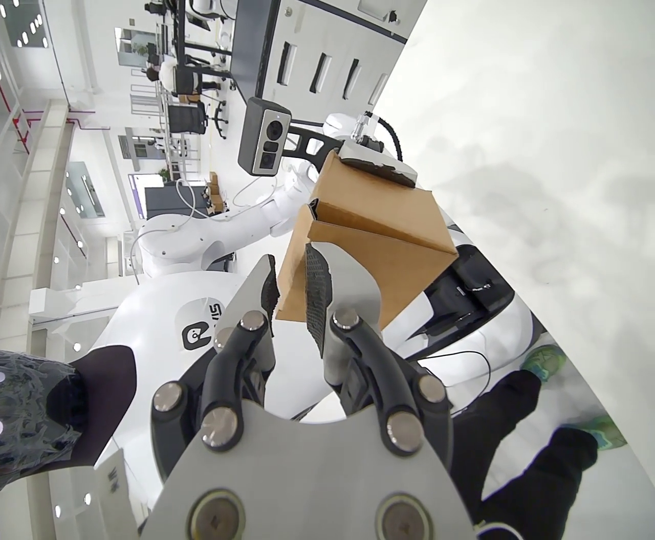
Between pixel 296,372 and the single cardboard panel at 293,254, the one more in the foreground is the single cardboard panel at 293,254.
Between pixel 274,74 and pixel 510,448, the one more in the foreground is pixel 274,74.
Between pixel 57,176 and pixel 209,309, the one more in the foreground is pixel 209,309.
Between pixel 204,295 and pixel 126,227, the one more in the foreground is pixel 204,295.
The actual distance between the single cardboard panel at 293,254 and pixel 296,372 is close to 23 cm.
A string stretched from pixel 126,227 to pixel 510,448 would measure 747 cm.
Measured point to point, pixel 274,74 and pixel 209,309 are 84 cm apart.
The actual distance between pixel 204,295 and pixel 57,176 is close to 654 cm.
